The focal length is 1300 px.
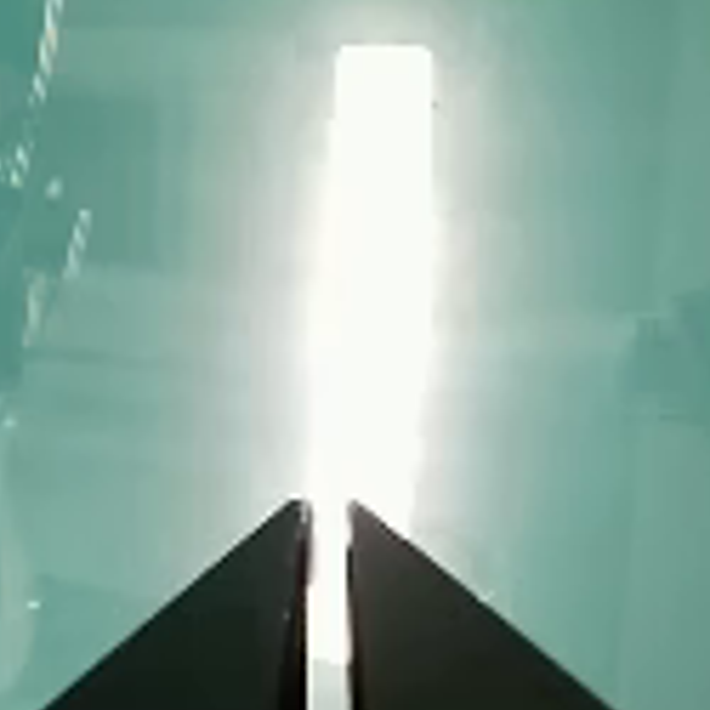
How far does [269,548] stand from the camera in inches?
6.93

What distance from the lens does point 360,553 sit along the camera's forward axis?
0.573 feet

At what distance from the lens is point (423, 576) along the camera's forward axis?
0.547ft

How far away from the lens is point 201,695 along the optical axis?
13.3 cm

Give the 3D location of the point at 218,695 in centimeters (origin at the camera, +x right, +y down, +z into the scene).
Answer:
(-1.4, 3.5, 13.3)

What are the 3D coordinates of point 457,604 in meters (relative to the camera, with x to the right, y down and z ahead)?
(0.012, 0.030, 0.158)

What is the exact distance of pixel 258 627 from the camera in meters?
0.151

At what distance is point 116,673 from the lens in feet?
0.451

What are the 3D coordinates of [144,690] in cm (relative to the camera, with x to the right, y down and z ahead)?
(-2.2, 3.5, 13.4)

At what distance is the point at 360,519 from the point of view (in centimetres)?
19.0

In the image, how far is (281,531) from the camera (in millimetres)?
183

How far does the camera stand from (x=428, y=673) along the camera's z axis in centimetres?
13.9

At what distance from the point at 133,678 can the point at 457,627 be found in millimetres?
38
